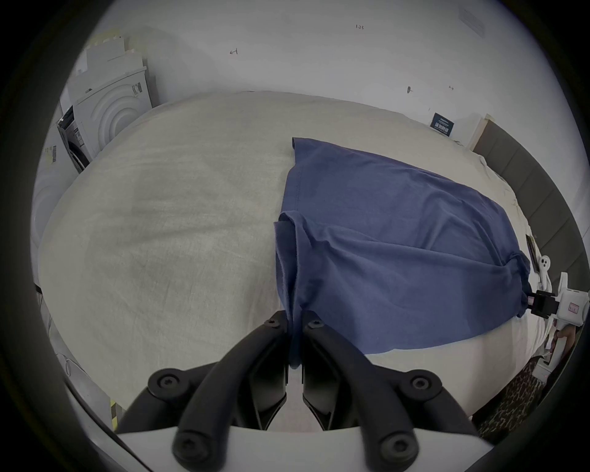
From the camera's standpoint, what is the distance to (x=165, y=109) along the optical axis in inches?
21.30

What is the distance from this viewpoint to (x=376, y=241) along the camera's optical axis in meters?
0.18

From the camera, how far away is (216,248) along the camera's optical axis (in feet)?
0.58

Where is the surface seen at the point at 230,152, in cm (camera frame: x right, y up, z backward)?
(-11.7, 15.3, -27.9)

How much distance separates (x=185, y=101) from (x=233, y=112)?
52.2cm

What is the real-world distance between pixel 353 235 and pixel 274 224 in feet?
0.29

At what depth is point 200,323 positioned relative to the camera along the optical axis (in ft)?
0.44

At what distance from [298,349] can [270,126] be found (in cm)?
41.9

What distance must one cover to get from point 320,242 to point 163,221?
0.20m

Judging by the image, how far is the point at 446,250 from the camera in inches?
7.68

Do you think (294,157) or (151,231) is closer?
(151,231)

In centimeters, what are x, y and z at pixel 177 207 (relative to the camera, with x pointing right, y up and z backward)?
(-16.4, 4.1, -20.4)

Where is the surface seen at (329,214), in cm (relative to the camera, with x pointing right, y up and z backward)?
(4.2, 2.7, -21.0)

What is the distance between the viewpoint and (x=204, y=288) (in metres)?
0.15

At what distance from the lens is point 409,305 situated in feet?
0.50

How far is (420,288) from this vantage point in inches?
6.37

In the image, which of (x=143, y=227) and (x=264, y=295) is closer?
(x=264, y=295)

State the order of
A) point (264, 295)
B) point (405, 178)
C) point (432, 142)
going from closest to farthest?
point (264, 295), point (405, 178), point (432, 142)

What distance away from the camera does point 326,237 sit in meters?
0.18

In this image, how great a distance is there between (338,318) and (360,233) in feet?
0.33

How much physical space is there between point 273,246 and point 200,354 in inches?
5.19

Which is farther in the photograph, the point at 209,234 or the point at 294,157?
the point at 294,157

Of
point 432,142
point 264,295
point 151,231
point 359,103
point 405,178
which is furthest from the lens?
point 359,103
